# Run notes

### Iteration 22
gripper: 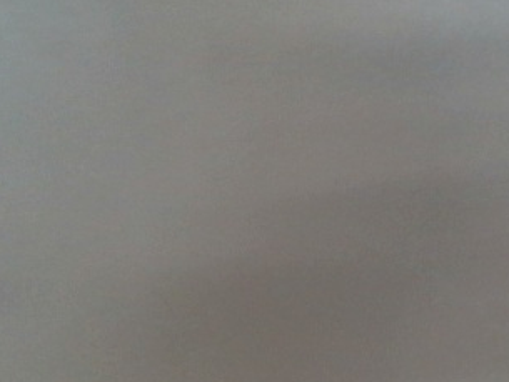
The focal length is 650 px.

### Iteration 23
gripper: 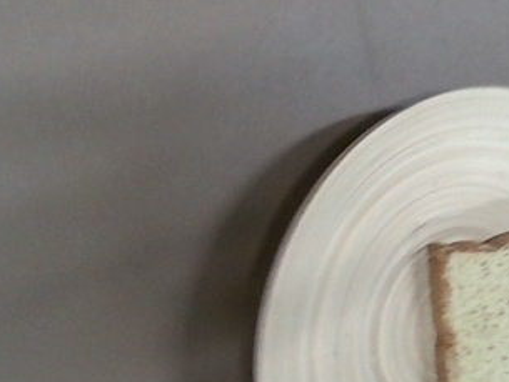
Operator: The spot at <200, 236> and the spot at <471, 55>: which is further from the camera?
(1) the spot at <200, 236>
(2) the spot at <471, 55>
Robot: 2
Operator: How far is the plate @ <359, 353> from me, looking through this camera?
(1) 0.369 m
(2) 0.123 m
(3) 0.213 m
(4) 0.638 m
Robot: 1
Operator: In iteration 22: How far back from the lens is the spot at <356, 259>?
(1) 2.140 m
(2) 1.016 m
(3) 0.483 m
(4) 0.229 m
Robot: 3

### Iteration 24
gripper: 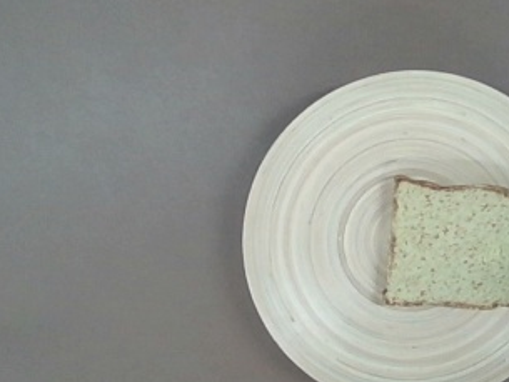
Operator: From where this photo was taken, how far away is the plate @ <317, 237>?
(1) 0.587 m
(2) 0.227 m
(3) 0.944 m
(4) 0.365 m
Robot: 1
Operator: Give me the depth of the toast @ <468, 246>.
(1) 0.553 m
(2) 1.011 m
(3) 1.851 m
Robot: 1
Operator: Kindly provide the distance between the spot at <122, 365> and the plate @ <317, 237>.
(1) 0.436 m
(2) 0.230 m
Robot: 2
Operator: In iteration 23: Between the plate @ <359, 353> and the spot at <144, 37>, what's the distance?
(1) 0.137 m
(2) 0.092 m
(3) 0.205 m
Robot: 3
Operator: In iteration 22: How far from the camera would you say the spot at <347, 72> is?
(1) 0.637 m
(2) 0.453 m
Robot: 2
